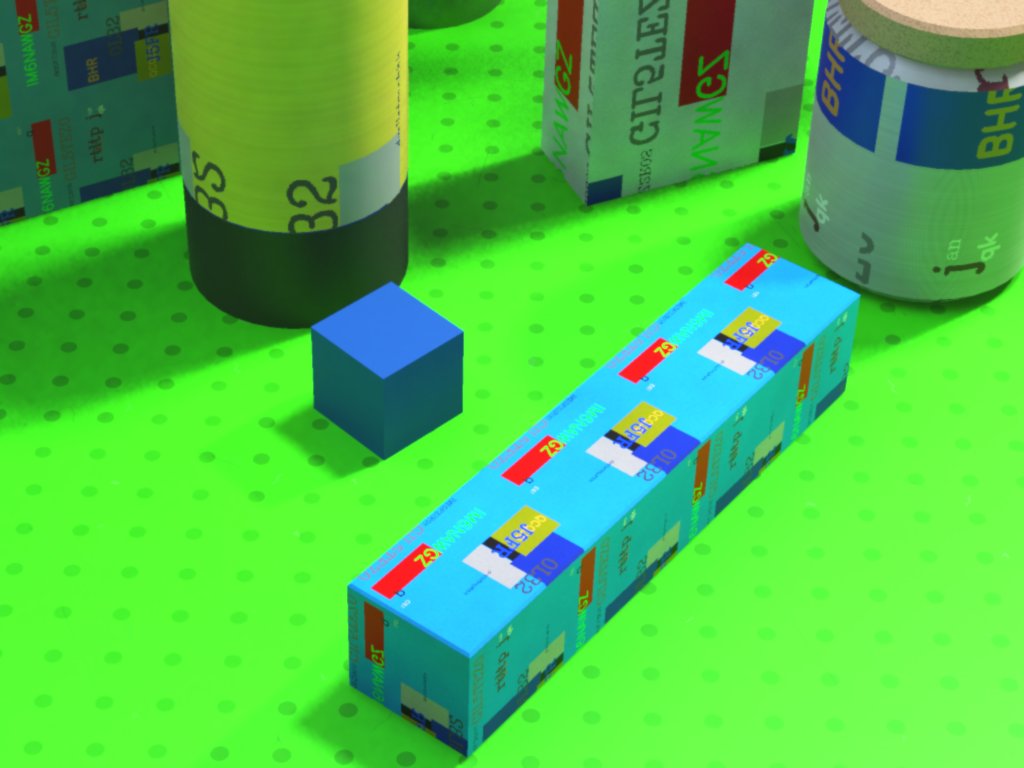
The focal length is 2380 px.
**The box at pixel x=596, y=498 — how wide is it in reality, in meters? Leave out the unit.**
0.059

